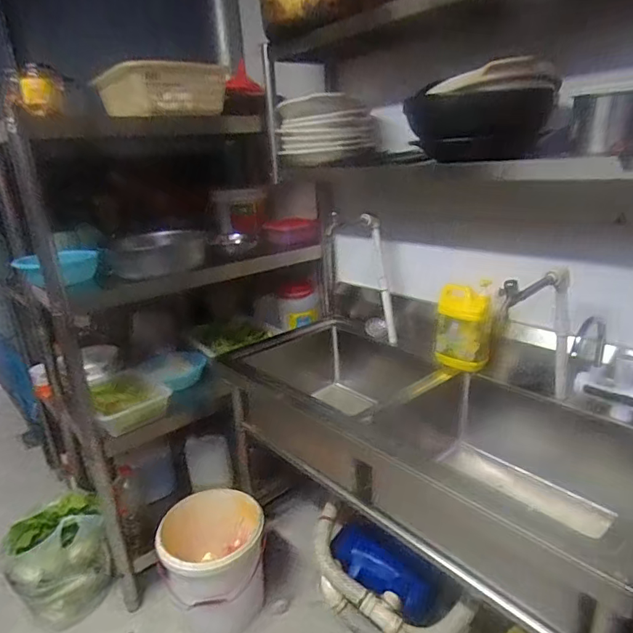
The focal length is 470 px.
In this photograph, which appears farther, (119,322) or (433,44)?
(119,322)

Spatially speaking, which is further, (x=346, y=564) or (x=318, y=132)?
(x=346, y=564)

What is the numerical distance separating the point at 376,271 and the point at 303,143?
19.01 inches

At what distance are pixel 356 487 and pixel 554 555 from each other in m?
0.51

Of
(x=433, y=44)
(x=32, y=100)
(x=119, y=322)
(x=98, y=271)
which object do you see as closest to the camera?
(x=32, y=100)

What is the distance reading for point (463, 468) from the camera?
1272 millimetres

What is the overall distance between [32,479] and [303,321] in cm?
166.9

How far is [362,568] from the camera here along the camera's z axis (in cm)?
137.2

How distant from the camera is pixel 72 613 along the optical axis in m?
1.42

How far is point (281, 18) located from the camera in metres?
1.06

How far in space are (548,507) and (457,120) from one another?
89.7 centimetres

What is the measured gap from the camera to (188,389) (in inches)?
58.23

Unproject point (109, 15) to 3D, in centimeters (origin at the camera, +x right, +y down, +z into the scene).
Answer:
(-69.1, -100.6, 157.6)

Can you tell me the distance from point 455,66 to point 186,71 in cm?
71.9

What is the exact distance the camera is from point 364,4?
1.04 metres

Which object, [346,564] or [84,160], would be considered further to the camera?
[84,160]

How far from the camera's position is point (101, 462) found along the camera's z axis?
56.15 inches

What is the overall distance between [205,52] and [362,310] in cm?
106.4

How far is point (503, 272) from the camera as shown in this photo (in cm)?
131.3

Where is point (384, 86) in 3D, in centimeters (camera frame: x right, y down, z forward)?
(20.5, -69.2, 141.8)

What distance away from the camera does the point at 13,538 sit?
1.39 metres

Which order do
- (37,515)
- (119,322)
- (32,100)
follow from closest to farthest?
(32,100)
(37,515)
(119,322)

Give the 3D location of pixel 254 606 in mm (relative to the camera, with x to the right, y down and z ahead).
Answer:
(-186, 870, 1413)
